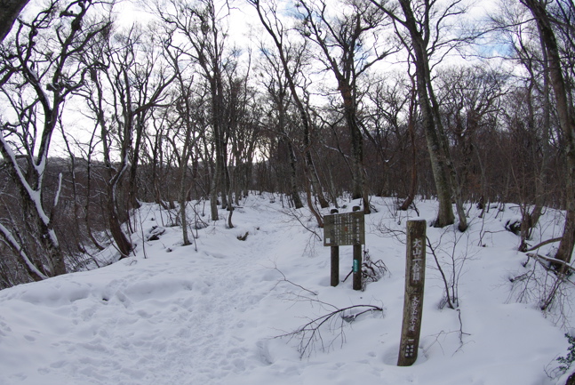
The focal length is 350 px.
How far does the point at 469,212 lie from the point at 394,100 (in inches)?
392

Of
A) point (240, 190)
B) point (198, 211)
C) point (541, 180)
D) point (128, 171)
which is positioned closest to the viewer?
point (541, 180)

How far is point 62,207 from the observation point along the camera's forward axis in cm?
1953

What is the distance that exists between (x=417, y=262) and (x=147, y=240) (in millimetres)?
9356

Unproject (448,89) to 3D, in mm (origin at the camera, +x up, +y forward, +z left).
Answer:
(5471, 18847, -8472)

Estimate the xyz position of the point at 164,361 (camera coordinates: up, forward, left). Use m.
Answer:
(-1.94, 4.06, 1.42)

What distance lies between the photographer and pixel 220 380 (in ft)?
12.4

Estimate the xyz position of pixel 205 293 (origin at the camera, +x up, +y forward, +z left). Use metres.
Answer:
(-1.86, 6.50, 1.52)

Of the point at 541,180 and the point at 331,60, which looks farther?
the point at 331,60

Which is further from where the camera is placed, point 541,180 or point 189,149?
point 189,149

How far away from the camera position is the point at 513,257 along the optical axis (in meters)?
6.11

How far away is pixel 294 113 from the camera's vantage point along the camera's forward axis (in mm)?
20785

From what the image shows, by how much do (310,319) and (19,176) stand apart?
7.82 metres

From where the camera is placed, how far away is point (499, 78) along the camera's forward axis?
1836cm

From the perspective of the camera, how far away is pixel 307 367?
4.01 meters

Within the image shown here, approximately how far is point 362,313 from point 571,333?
2.28m

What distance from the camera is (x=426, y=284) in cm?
553

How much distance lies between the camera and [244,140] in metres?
25.2

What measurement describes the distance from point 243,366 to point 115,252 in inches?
344

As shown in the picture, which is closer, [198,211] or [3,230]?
[3,230]

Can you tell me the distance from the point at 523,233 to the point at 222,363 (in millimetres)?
5494

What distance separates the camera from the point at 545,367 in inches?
127

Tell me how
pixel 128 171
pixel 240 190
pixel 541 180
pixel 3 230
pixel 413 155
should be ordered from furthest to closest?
pixel 240 190 > pixel 128 171 > pixel 413 155 > pixel 3 230 > pixel 541 180
